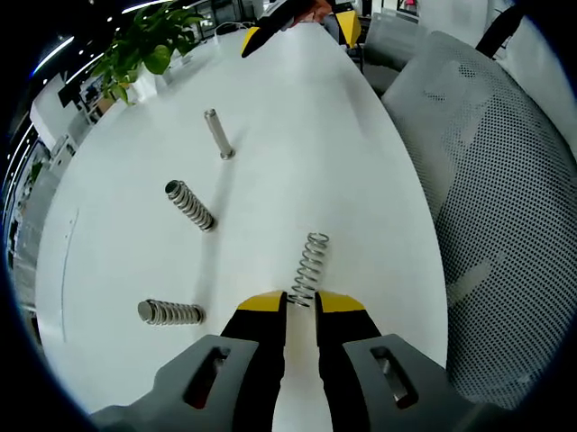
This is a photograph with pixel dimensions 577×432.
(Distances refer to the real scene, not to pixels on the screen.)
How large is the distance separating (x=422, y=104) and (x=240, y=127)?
235 mm

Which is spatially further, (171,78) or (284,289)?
(171,78)

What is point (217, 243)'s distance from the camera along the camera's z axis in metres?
0.145

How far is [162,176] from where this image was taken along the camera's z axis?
18.9 cm

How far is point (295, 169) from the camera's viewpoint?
6.93 inches

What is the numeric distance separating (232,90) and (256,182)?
233 millimetres

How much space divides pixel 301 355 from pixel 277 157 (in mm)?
175

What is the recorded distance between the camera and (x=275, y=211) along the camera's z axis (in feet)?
0.512

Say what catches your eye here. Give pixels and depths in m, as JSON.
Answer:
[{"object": "loose spring", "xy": [308, 268], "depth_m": 0.132}]

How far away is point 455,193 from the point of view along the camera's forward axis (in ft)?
0.481

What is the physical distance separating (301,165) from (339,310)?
0.438ft

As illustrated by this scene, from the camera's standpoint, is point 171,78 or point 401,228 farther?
point 171,78

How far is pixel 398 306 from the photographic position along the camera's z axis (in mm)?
113

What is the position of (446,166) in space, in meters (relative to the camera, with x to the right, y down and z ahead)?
(0.164, -0.048, 0.158)

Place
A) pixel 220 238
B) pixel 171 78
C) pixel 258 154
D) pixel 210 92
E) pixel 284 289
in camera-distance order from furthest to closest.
pixel 171 78 → pixel 210 92 → pixel 258 154 → pixel 220 238 → pixel 284 289

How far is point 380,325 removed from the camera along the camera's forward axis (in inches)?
4.24

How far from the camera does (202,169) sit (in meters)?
0.187

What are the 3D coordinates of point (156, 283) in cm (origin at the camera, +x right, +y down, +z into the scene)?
(-12.7, 6.6, 12.9)
